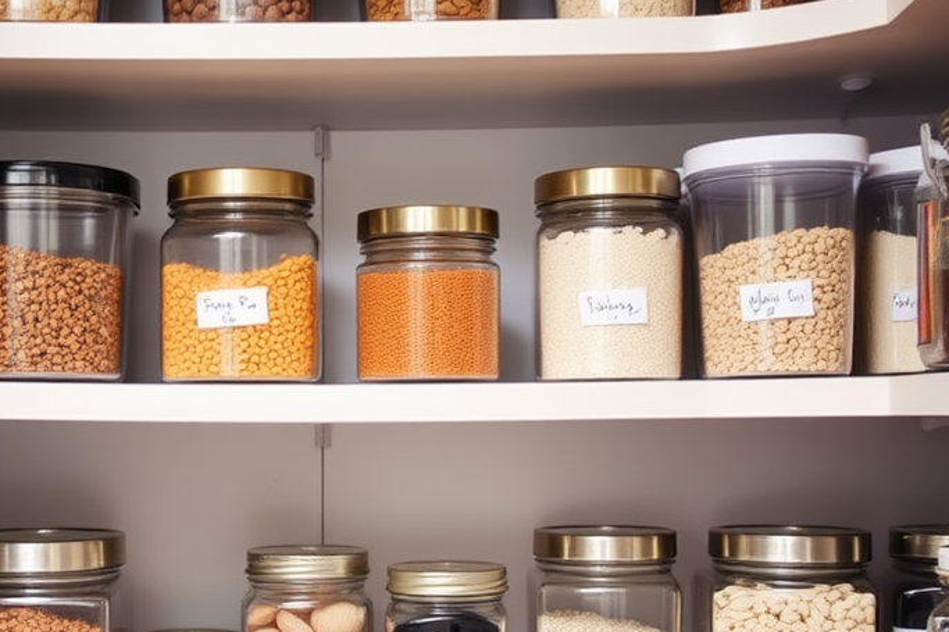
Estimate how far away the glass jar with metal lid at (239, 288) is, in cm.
145.9
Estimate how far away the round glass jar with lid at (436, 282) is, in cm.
145.9
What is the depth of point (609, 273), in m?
1.448
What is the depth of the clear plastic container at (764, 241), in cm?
142.6
